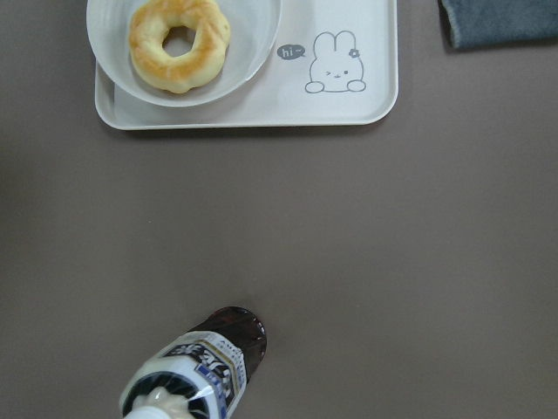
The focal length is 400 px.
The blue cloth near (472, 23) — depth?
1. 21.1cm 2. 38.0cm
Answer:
2.
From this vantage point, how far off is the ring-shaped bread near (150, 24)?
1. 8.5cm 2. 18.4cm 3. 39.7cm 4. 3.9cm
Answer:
3.
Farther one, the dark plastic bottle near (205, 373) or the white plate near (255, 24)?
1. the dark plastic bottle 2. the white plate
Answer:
2.
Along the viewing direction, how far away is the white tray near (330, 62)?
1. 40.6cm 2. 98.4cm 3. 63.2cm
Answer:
1.
